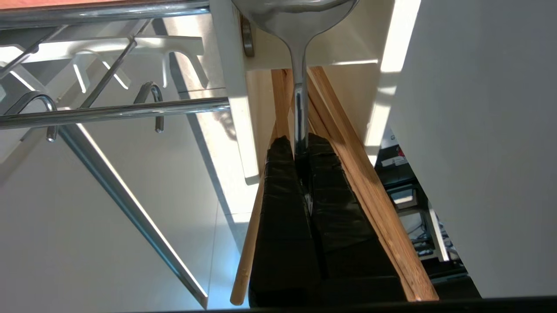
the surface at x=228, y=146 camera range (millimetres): 930
